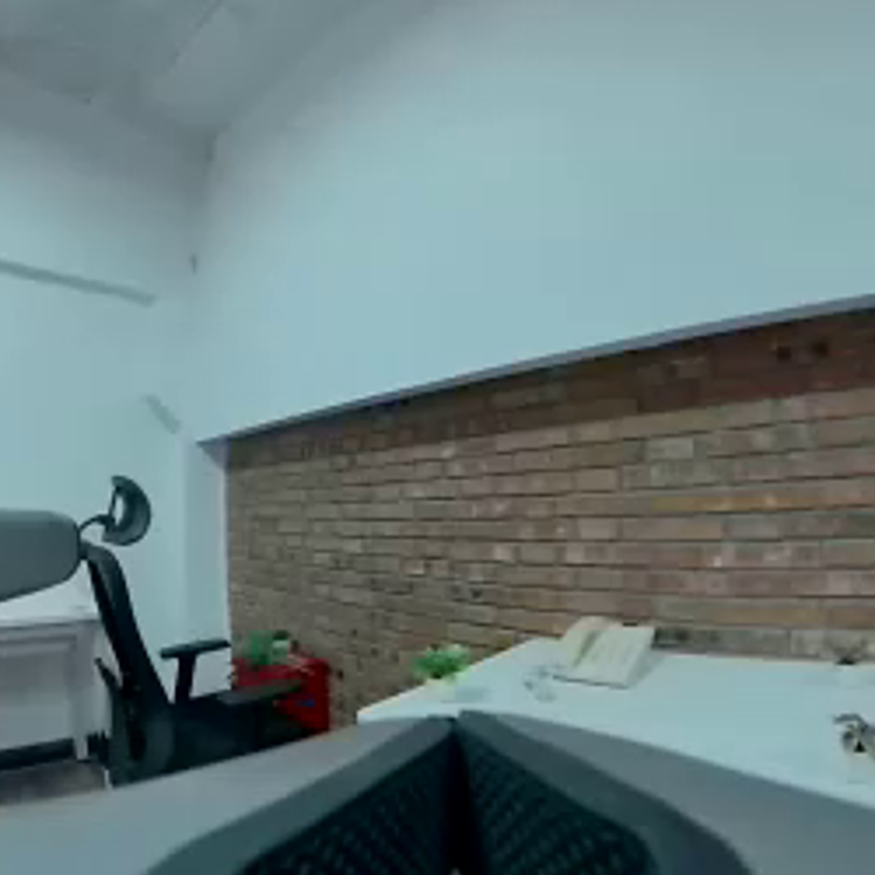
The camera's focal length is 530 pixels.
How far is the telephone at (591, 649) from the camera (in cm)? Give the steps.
Physical size ≈ 16.3 cm
Opposite edges: (562, 644), (645, 660)
Size in pixels = sqrt((645 - 562)^2 + (660 - 644)^2) = 85 px
Distance from the camera = focal length * physical size / size in pixels = 530 * 16.3 / 85 = 101.6 cm
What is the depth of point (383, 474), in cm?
170.1
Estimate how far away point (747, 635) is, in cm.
97.3
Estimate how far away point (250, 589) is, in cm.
220.8
